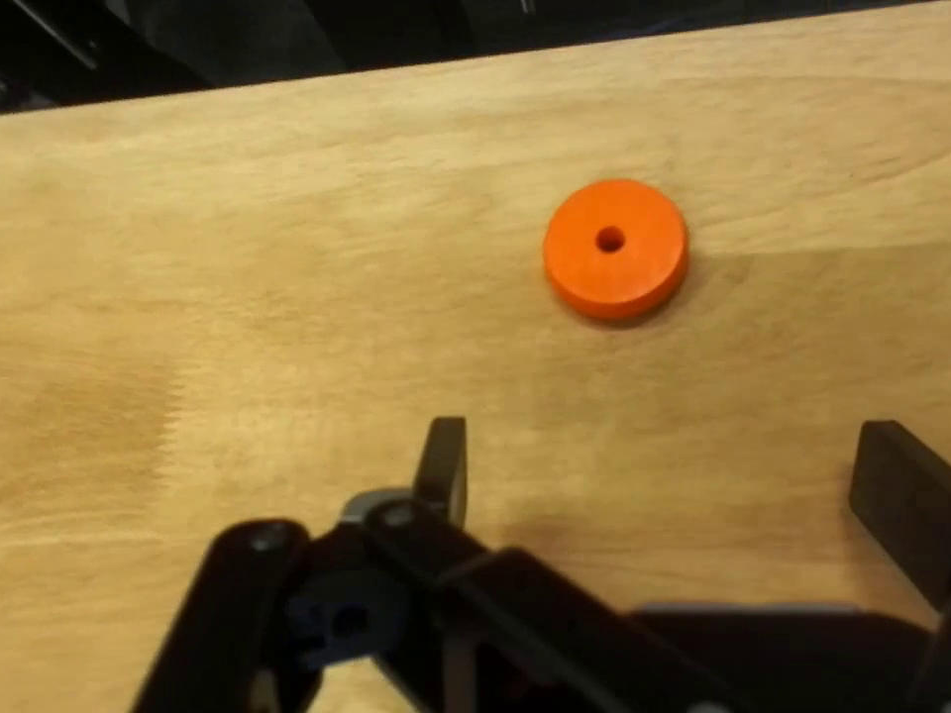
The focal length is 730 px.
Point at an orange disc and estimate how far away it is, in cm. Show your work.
Position in the image: (616, 268)
Edges: (543, 251), (688, 251)
Size in the image = 688 - 543 = 145 px
True size ≈ 3.7 cm
Depth = focal length * true size / size in the image = 730 * 3.7 / 145 = 18.6 cm
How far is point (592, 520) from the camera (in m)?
0.18
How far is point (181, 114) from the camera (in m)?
0.24
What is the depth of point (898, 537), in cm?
14.1
